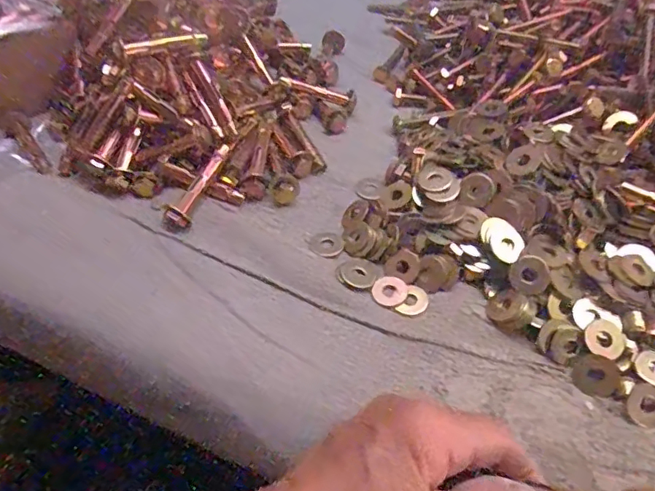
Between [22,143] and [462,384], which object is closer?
[462,384]

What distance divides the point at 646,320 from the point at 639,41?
0.688 ft

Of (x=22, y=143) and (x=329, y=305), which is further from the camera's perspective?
(x=22, y=143)

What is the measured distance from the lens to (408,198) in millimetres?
324

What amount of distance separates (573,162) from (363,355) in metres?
0.176

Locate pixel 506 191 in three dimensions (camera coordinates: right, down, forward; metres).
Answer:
(0.106, -0.032, 0.303)

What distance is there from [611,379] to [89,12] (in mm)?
411

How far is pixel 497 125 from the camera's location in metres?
0.346

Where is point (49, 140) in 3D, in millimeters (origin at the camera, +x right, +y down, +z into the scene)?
(-202, -77, 374)

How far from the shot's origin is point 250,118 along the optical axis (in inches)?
15.40

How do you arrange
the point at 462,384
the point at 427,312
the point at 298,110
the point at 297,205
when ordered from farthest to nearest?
the point at 298,110 → the point at 297,205 → the point at 427,312 → the point at 462,384

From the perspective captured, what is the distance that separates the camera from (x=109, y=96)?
0.347 metres

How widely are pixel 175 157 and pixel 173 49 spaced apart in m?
0.074

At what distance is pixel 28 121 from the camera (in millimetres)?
372

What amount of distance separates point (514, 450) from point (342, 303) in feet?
0.402

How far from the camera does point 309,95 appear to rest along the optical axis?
0.399 meters

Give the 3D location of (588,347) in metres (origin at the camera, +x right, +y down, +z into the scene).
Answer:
(0.138, 0.054, 0.270)

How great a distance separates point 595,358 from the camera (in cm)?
26.8

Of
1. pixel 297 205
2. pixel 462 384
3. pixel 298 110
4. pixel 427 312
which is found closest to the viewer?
pixel 462 384

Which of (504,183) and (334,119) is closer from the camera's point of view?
(504,183)

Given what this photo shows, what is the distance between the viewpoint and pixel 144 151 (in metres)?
0.346

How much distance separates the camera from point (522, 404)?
262mm

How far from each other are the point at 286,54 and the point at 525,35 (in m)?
0.188
